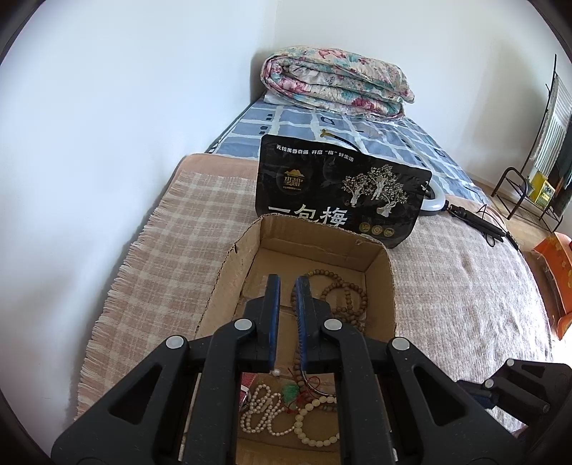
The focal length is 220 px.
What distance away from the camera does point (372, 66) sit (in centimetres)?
74.7

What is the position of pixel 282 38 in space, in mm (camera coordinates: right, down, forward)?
(-25, -1180, 1015)

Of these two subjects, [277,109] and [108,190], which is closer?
[108,190]

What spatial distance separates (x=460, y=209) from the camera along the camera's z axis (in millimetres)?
430

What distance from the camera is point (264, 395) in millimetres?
167

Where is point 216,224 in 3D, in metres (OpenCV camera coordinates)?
(-0.110, -0.002, 0.333)

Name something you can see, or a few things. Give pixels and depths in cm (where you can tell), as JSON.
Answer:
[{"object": "metal rack", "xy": [518, 193]}, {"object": "folded floral quilt", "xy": [336, 82], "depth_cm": 84.0}, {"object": "black snack pouch", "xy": [340, 193], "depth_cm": 28.8}, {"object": "green pendant", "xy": [291, 392], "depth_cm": 17.3}, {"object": "pearl bracelet", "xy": [261, 411]}]

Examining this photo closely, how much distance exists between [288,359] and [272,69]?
1.008 m

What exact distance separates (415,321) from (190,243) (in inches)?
13.37

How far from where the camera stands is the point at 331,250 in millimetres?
285

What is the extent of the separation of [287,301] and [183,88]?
1.447 feet

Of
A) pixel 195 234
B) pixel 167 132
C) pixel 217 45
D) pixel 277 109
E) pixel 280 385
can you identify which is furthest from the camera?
pixel 277 109

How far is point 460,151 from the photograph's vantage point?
54.78 inches

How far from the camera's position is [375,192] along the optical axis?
0.916 ft

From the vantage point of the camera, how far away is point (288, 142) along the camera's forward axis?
0.254 meters

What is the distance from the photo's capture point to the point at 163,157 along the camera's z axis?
13.94 inches

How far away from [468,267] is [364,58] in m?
0.957

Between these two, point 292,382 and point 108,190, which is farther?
point 108,190
